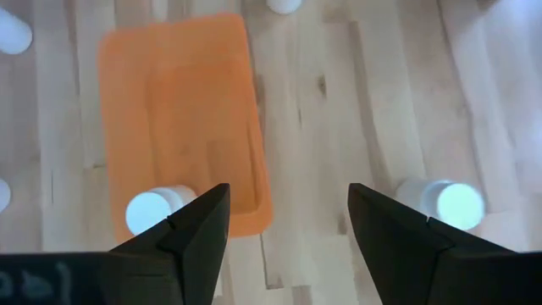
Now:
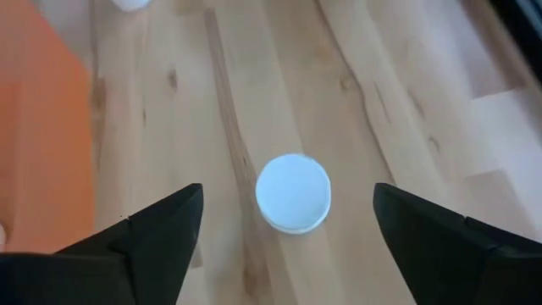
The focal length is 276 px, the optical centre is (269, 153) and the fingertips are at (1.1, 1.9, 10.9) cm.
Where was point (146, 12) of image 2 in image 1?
[295, 14]
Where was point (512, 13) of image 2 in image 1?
out of view
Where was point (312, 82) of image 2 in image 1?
[435, 107]
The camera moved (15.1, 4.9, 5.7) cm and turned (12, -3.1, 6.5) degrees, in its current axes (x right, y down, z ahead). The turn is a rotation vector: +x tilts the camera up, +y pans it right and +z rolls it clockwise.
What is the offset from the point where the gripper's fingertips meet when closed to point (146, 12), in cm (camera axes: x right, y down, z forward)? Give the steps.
In image 1: (295, 14)
Lens distortion: small
Without the rotation = (295, 14) rotated by (-12, 3.1, -6.5) degrees = (296, 77)
Shift in x = 296 - 146 = 150 px
Pixels from centre = 296 - 269 = 27 px
Depth = (focal length * move right - pixels from centre * move ahead) / shift = (276 * 15.1 - 27 * 5.7) / 150 = (4167.6 - 153.9) / 150 = 4013.7 / 150 = 26.8 cm
Right of the camera ~ -12.1 cm
Down from the camera ~ -13.8 cm
From the fingertips = (right, down, depth) - fingertips = (-12.1, -13.8, 26.8) - (1.1, 1.9, 10.9) = (-13.2, -15.7, 15.9) cm
Between the fingers? no
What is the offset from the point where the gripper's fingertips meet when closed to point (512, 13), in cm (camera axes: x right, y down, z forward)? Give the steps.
In image 1: out of view, so can't triangulate
Estimated depth ~ 22.2 cm
Right of the camera ~ 19.8 cm
Down from the camera ~ -11.3 cm
From the fingertips = (right, down, depth) - fingertips = (19.8, -11.3, 22.2) - (1.1, 1.9, 10.9) = (18.7, -13.2, 11.3) cm
Between the fingers? no
